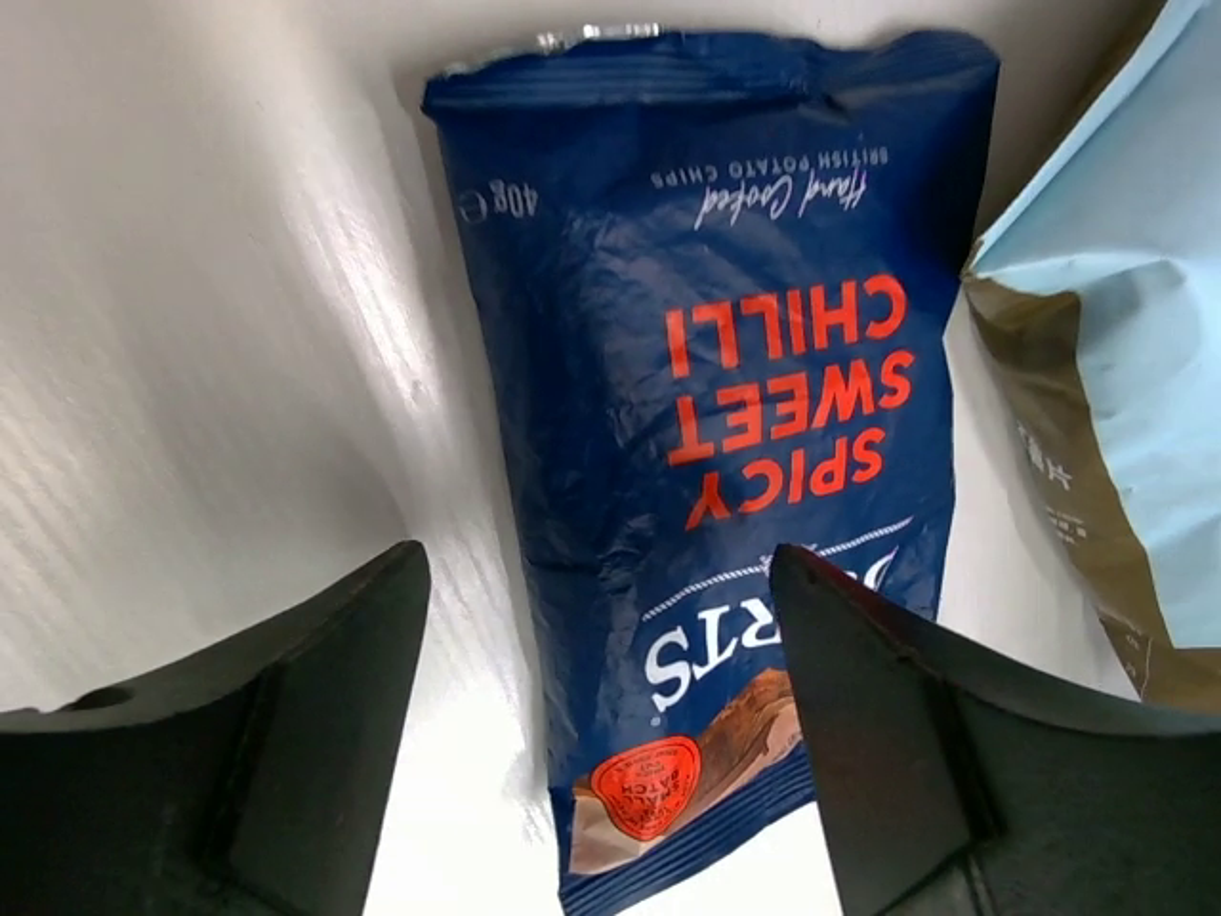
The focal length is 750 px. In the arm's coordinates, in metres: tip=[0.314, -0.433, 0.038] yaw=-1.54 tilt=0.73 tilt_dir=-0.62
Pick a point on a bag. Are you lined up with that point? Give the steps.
Bag: pixel (714, 228)
Where the gripper would land if it went straight down: (603, 561)
Gap right in the image ≈ 0.020 m
Gap up in the image ≈ 0.063 m
Image right, in the arm's axes = (cos(yaw), sin(yaw)) = (cos(-1.54), sin(-1.54)) = (0.031, -1.000)
Image up, in the arm's axes = (-sin(yaw), cos(yaw)) = (1.000, 0.031)
Move = gap right × image right + gap up × image up = 0.020 × (0.031, -1.000) + 0.063 × (1.000, 0.031) = (0.064, -0.018) m
Target = tip + move = (0.314, -0.433) + (0.064, -0.018) = (0.378, -0.451) m
Length of the move = √(0.064² + (-0.018)²) = 0.066 m
Lined up (within 0.02 m)? 0.066 ≥ 0.02, so no
